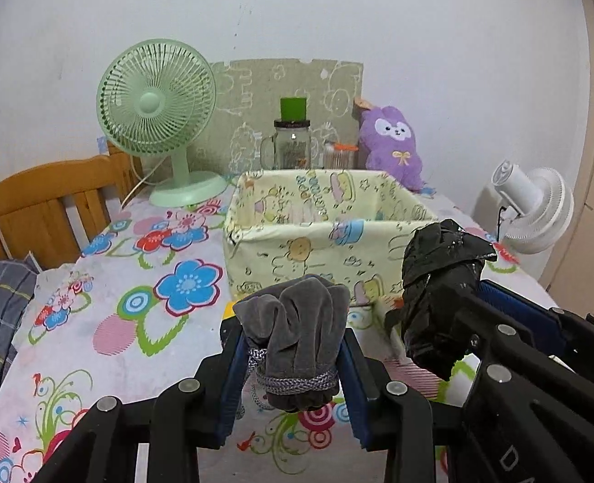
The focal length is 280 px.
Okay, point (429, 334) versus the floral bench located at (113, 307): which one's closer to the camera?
Point (429, 334)
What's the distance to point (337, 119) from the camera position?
635 mm
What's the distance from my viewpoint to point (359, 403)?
70 mm
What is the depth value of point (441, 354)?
107 mm
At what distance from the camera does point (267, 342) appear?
104 mm
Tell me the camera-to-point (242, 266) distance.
230 mm
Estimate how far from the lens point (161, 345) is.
230 mm
